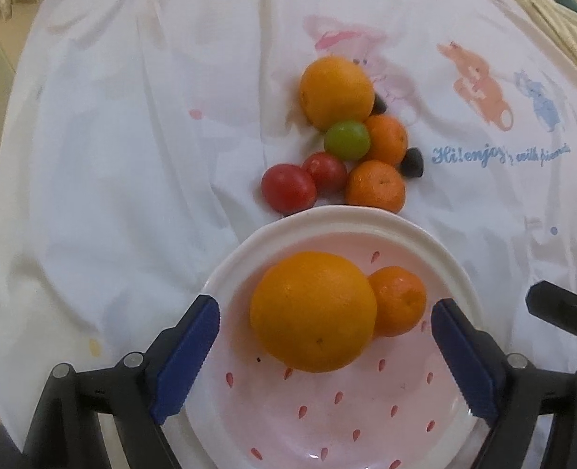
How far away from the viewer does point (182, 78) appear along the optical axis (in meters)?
0.190

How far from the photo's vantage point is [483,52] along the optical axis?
28.7 cm

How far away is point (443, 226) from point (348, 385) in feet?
0.463

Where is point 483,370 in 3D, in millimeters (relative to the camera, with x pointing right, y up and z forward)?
(53, -40, 61)

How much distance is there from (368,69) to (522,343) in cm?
29.3

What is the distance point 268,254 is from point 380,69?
216 mm

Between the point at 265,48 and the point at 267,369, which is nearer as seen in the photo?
the point at 267,369

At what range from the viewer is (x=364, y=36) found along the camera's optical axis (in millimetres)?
250

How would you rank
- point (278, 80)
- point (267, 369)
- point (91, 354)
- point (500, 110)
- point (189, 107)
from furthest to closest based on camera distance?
point (500, 110)
point (278, 80)
point (189, 107)
point (267, 369)
point (91, 354)

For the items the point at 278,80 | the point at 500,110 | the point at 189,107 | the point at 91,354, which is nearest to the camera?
the point at 91,354

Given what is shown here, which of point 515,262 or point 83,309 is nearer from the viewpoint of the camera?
point 83,309

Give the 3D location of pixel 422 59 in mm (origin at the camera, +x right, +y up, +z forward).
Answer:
(145, 196, 254)

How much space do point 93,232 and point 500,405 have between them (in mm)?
196

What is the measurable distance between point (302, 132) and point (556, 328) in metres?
0.315

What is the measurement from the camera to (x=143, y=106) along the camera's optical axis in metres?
0.175

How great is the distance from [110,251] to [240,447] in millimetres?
130

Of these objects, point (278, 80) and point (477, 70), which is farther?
point (477, 70)

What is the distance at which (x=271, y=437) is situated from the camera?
0.141m

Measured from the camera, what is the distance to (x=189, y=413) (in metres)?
0.122

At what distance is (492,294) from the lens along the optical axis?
186 millimetres

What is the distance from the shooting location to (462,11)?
31.7 cm

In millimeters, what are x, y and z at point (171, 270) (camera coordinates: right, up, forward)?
(-68, -21, 157)

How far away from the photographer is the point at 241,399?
5.70 inches
